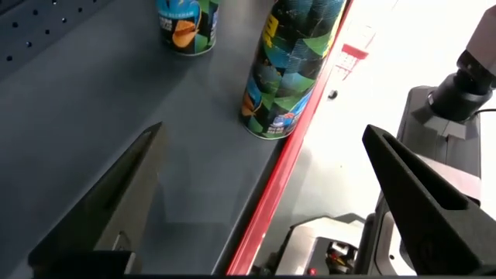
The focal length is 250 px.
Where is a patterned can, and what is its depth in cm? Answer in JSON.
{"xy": [298, 34], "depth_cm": 18.2}
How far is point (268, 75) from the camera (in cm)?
21.6
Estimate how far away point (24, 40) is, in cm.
26.3
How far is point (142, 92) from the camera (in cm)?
27.2
